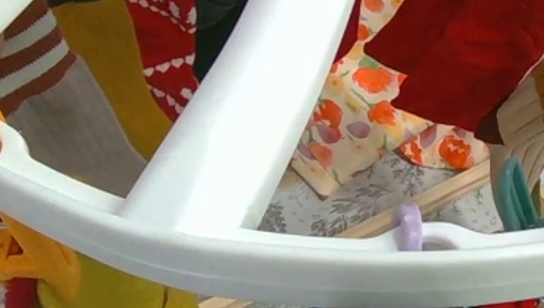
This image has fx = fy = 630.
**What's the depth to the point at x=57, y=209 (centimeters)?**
11.6

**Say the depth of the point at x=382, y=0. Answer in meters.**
0.782

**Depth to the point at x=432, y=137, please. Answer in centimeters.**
65.9

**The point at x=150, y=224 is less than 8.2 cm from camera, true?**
nope

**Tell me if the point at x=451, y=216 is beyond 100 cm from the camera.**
nope

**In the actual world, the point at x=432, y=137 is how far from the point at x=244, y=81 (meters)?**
0.558

